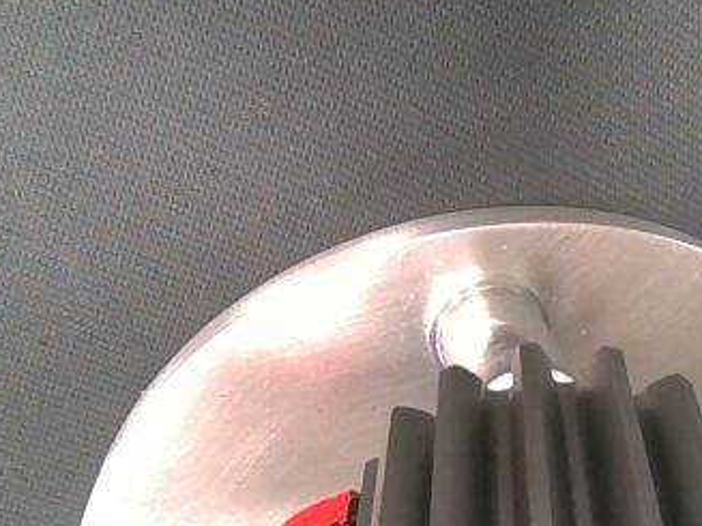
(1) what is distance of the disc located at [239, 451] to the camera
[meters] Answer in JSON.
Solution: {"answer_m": 0.118}
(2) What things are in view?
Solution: There is a shiny round metal piece with a short stub, a grey textured surface, dark grey ribbed gripper parts and a small red item.
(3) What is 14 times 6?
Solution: 14 times 6 is 84.
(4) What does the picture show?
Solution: A close view of a shiny, round metal object with a raised stub, on a grey textured surface, with dark ribbed gripper parts and a bit of red at the bottom.
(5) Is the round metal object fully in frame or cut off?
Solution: It is cut off by the edge of the picture.
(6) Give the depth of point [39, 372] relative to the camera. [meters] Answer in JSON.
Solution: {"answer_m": 0.120}
